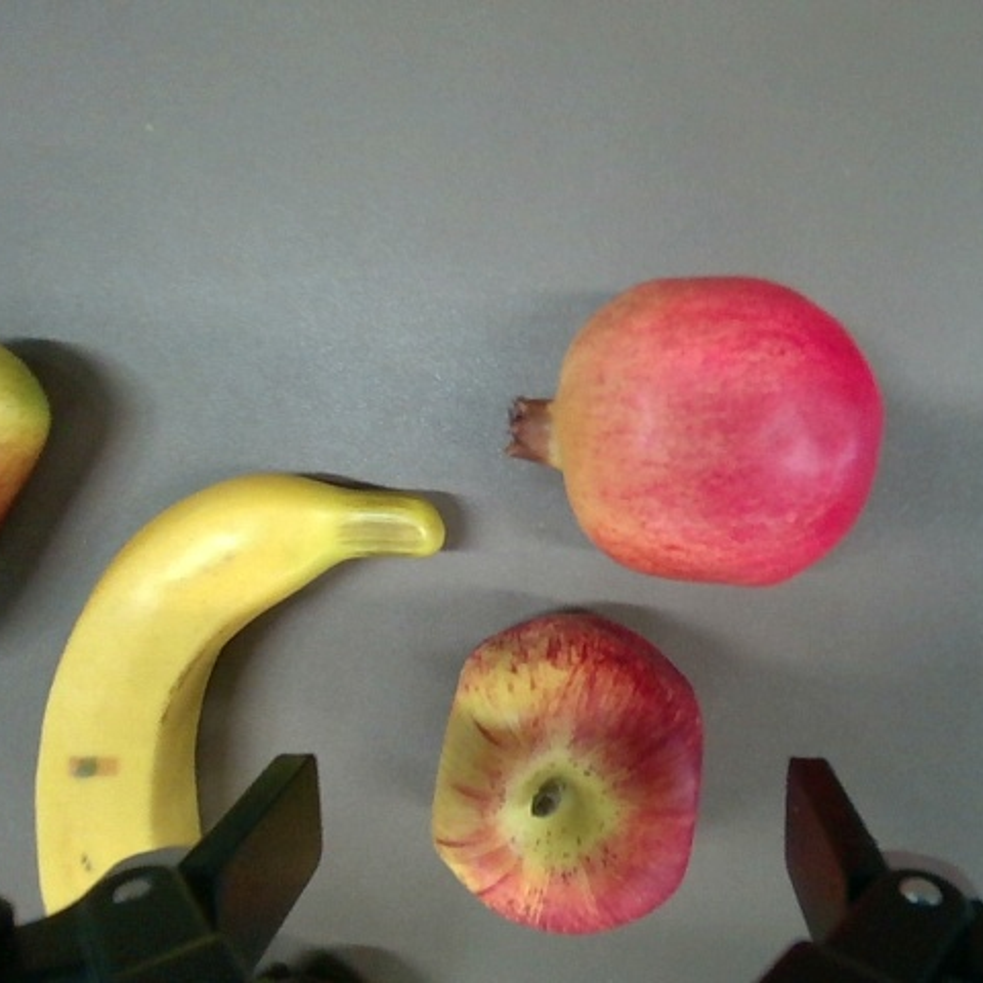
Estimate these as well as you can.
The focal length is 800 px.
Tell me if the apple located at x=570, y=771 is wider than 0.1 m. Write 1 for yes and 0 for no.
0
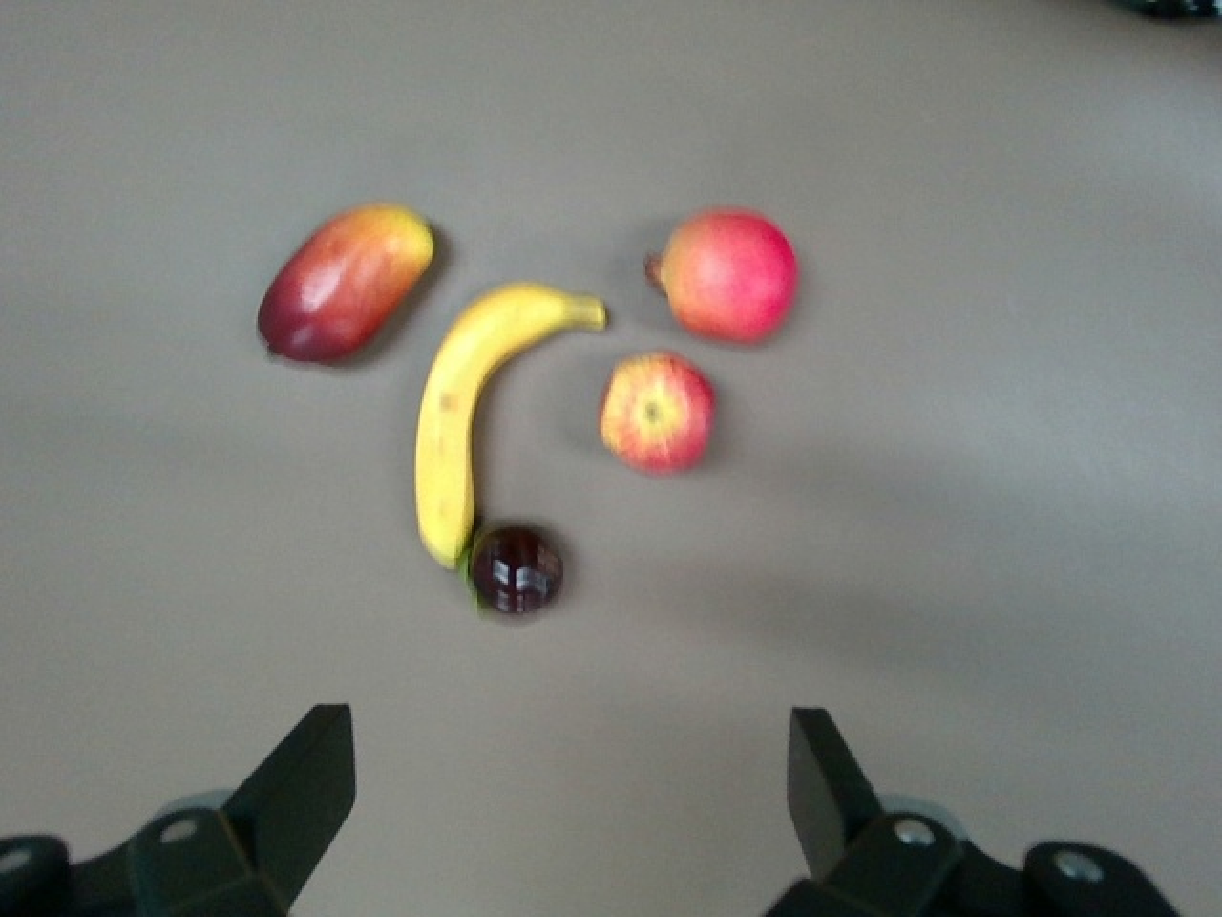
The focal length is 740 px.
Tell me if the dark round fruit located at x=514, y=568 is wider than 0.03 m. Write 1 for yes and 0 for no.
1
